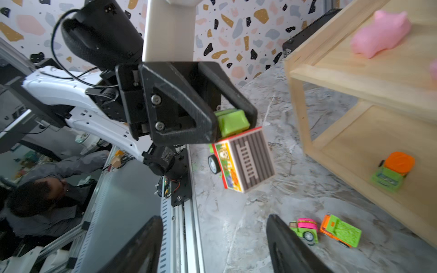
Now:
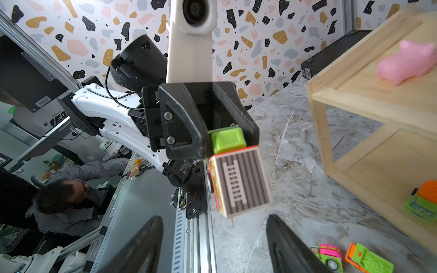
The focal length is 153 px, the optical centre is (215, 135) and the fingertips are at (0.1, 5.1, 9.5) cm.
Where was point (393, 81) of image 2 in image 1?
[367, 53]
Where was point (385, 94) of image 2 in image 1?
[359, 68]
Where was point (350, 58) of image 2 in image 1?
[327, 32]
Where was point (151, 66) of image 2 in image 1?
[117, 36]
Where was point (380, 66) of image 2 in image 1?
[355, 38]
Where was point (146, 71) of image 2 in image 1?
[111, 41]
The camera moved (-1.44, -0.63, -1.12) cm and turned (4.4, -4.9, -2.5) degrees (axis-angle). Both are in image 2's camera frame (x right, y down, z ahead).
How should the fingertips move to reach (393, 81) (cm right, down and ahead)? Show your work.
In image 1: (367, 53)
Lens distortion: small, but non-square pixels can throw off triangulation
Depth ≈ 16.3 cm
Right of the camera ≈ 19.1 cm
Down from the camera ≈ -5.4 cm
From the fingertips = (right, down, depth) − fingertips = (19.1, -5.4, 16.3) − (0.1, 5.1, 9.5) = (19.0, -10.5, 6.8) cm
Between the fingers? no
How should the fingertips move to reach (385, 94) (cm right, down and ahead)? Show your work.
In image 1: (359, 68)
Lens distortion: small, but non-square pixels can throw off triangulation
Depth ≈ 16.7 cm
Right of the camera ≈ 18.6 cm
Down from the camera ≈ -4.1 cm
From the fingertips = (right, down, depth) − fingertips = (18.6, -4.1, 16.7) − (0.1, 5.1, 9.5) = (18.5, -9.2, 7.2) cm
Between the fingers? no
